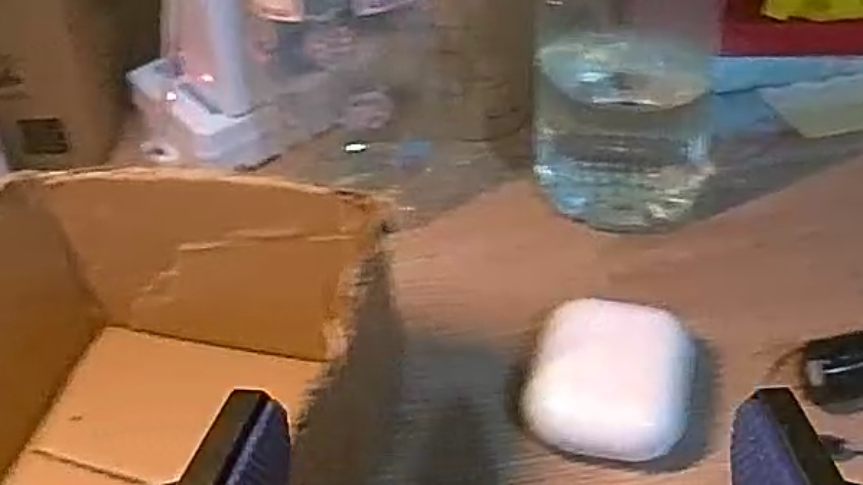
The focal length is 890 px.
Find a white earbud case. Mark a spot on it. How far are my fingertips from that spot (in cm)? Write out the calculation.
Where the fingertips would meet: at (517, 412), depth ≈ 12.9 cm
White earbud case: at (608, 397), depth ≈ 23.4 cm
Ahead = object depth - fingertip depth = 23.4 - 12.9 = 10.5 cm
Right of the fingertips ≈ 2.5 cm
Down from the fingertips ≈ 2.6 cm
Straight-line distance = sqrt(ahead^2 + right^2 + down^2) = sqrt(10.5^2 + 2.5^2 + 2.6^2) = 11.1 cm
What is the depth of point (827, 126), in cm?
36.6
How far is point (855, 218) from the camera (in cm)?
32.1
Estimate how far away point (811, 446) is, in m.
0.097
